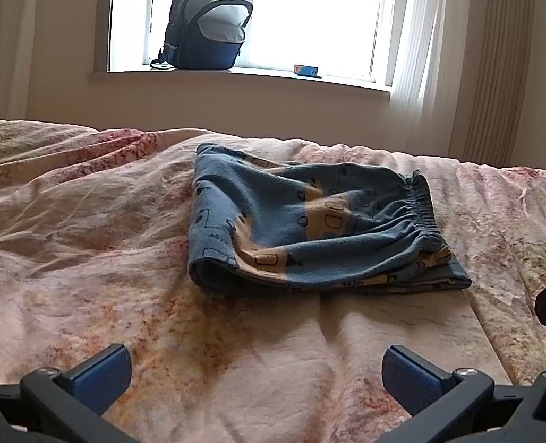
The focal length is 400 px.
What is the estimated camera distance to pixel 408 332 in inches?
9.47

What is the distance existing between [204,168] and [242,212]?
66 mm

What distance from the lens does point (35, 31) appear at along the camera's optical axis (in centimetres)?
135.2

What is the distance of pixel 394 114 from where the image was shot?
5.435 ft

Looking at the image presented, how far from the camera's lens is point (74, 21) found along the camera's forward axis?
1.383 metres

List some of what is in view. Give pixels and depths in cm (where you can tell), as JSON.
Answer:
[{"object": "wrinkled pink floral quilt", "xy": [13, 256], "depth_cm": 27.1}, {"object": "dark backpack", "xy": [204, 25], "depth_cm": 154.2}, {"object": "small box", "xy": [305, 69]}]

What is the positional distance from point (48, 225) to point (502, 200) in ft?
1.677

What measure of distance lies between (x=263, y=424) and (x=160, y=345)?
0.252ft

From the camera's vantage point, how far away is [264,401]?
0.588 ft

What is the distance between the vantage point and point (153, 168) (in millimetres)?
403

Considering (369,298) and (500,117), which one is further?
(500,117)

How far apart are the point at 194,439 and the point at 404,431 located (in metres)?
0.120

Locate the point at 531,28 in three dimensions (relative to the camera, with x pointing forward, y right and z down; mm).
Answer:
(1373, 1186, -908)

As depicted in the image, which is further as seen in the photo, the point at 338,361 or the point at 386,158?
the point at 386,158

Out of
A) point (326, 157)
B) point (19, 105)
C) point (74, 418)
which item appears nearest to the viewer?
point (74, 418)

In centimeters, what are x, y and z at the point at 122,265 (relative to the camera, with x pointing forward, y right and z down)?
(27.5, -11.0, 3.1)

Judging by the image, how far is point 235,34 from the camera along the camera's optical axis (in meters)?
1.626

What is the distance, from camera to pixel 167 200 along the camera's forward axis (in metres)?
0.359
